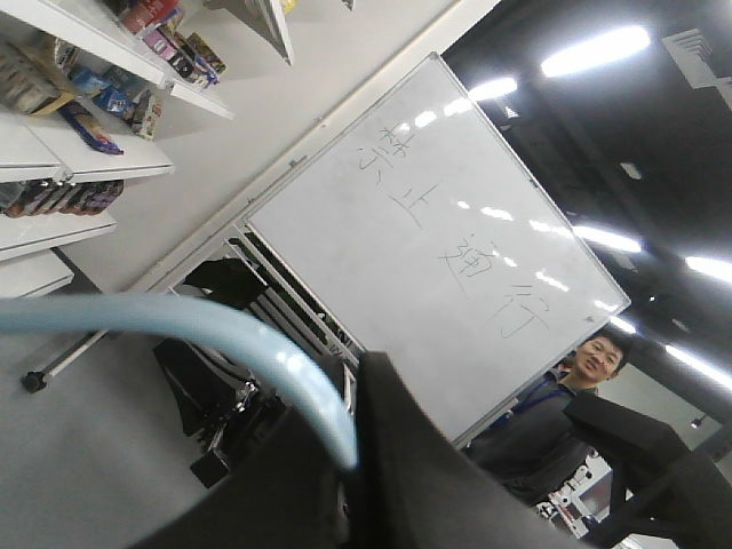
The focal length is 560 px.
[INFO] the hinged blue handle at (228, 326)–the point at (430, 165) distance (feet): 6.2
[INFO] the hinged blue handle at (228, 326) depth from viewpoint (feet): 0.3
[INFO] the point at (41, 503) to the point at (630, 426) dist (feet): 5.4
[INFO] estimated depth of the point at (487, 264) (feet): 6.6
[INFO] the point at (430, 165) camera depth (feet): 6.3
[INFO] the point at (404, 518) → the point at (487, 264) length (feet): 6.6
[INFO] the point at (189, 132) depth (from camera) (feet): 7.4
